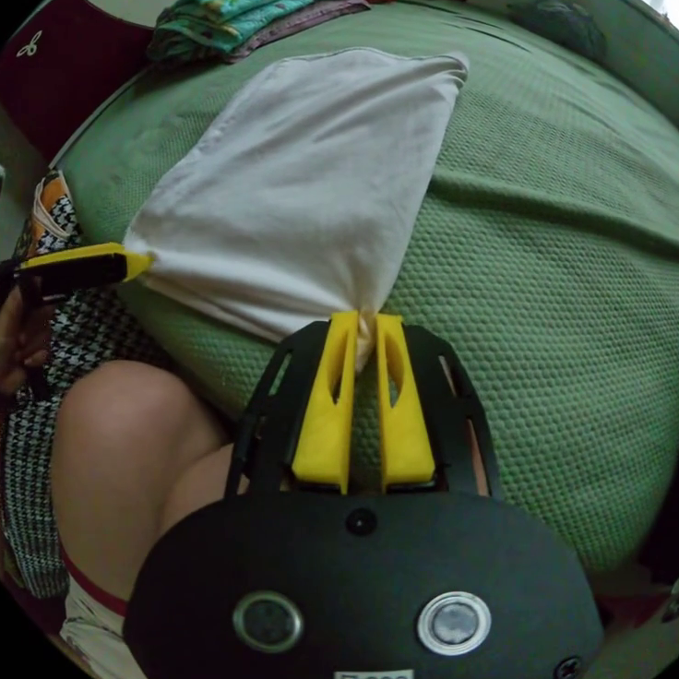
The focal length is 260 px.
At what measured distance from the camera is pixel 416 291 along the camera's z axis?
162mm

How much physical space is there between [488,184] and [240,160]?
8.75 inches

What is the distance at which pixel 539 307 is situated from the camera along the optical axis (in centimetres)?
14.6

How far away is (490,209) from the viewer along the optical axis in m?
0.162

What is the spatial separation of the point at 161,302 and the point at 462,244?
24.9 cm

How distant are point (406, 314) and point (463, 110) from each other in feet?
0.787

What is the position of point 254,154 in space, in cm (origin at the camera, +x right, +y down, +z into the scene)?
(-8.5, -17.0, 20.0)

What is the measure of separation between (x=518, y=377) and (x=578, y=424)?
63mm

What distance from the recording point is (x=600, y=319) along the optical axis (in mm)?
134

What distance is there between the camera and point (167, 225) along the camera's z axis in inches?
7.81

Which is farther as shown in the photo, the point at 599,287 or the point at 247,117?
the point at 247,117

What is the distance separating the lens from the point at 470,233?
0.163m

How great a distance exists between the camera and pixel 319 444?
0.230 feet

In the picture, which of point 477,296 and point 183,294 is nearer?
point 477,296

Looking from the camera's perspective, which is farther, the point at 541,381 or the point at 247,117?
the point at 247,117

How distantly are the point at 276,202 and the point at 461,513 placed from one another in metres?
0.218

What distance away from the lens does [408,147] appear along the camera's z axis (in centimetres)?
17.7

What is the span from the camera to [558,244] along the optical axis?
146 mm

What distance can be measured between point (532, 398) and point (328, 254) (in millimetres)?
170

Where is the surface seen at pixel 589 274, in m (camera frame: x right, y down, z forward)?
(0.195, -0.050, 0.139)

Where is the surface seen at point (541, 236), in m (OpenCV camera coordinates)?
(0.154, -0.079, 0.150)
